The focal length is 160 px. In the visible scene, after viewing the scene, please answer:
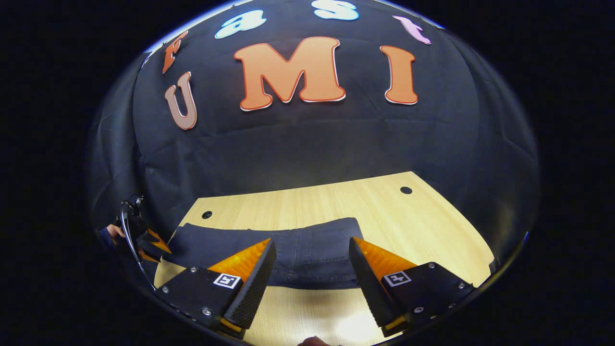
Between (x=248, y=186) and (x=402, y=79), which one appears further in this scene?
(x=248, y=186)

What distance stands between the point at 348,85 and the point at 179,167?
2.796 feet

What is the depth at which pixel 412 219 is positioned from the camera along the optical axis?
0.406 metres

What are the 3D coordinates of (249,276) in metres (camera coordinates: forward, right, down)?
(0.078, -0.040, 0.076)

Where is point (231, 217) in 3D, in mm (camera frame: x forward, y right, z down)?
(529, -299, 180)

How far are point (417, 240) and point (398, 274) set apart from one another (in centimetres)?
39.6

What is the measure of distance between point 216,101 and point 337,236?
63.5 cm

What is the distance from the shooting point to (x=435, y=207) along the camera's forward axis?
0.425 m

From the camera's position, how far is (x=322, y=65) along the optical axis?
14.43 inches

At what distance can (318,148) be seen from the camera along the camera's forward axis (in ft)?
1.853

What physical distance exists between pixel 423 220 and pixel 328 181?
1.397 ft

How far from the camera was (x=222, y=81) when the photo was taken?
37.7 centimetres

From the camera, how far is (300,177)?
0.643 m

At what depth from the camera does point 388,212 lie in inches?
18.28

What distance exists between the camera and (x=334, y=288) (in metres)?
0.252

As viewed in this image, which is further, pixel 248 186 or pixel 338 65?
pixel 248 186

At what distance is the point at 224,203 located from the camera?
0.630m

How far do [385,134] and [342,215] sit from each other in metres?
0.383

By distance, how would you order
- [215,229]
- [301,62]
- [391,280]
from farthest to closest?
[215,229]
[301,62]
[391,280]

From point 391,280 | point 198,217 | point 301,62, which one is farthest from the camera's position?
point 198,217

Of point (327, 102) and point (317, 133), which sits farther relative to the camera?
point (317, 133)

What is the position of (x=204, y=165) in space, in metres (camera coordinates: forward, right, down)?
(0.588, -0.477, -0.062)

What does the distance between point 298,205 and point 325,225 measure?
0.183m
